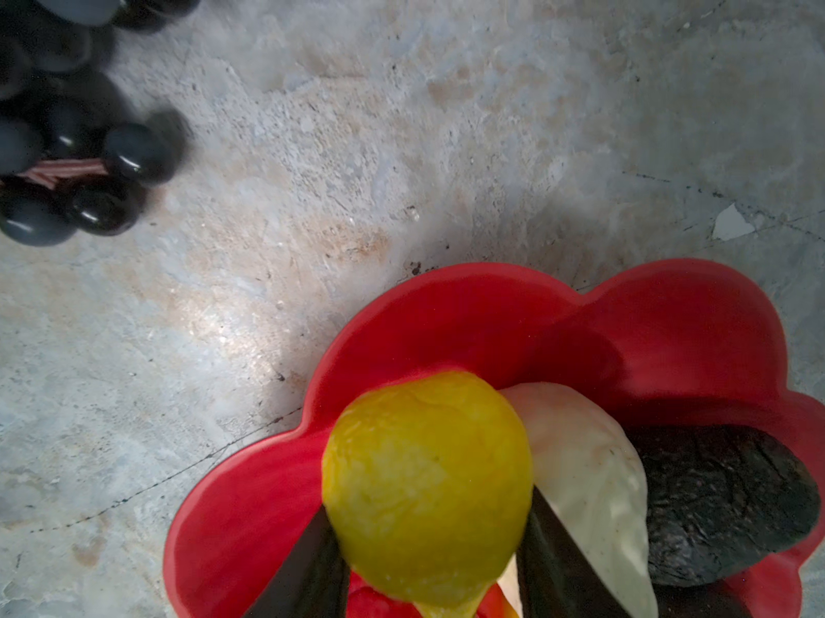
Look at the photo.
In this image, the red fruit bowl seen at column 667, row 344 sits on the gripper's right.
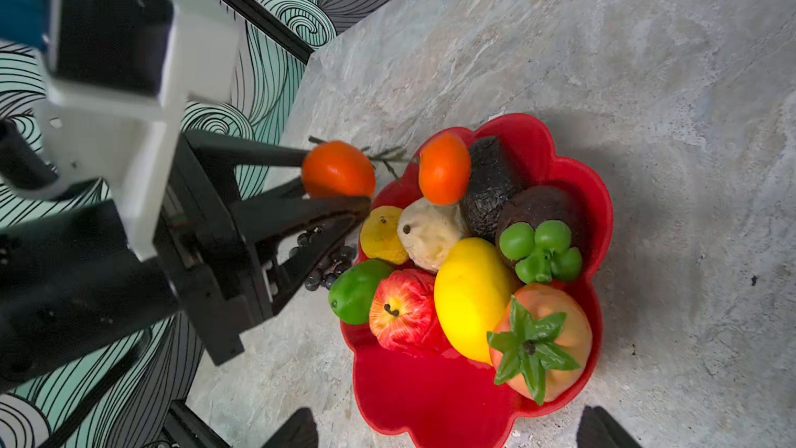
In this image, the large lemon seen at column 475, row 283 sits on the gripper's right.
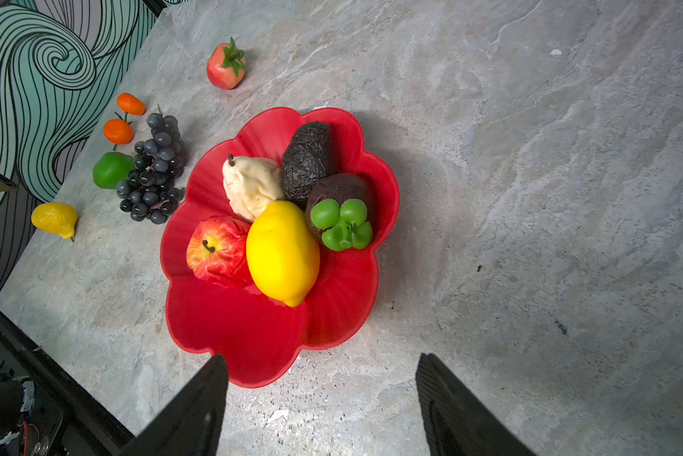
In this image, the red apple seen at column 215, row 253 sits on the gripper's left.
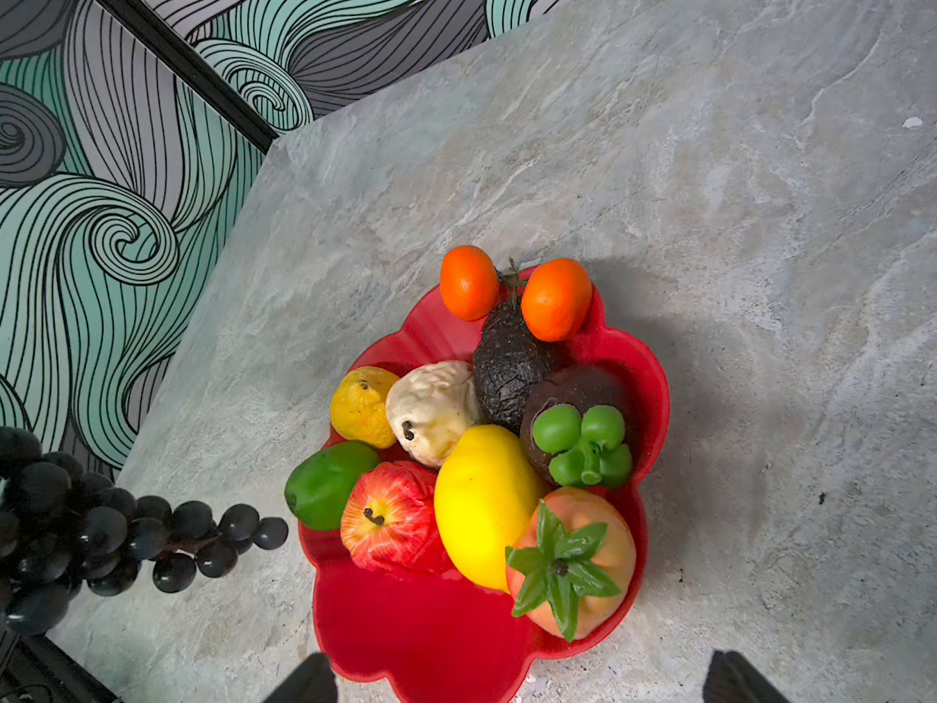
In this image, the small lemon seen at column 358, row 418 sits on the gripper's left.
